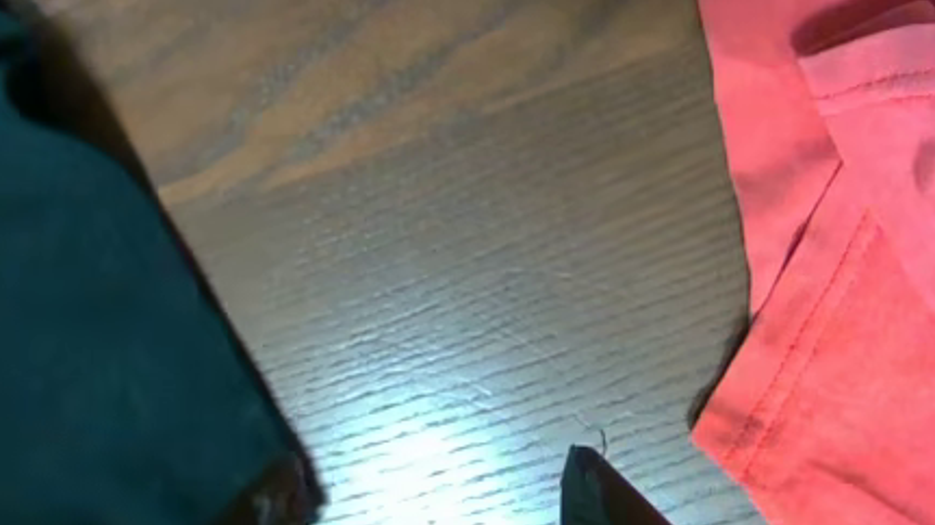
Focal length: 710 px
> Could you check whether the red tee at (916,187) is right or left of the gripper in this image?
Right
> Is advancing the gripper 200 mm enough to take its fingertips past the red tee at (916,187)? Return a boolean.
True
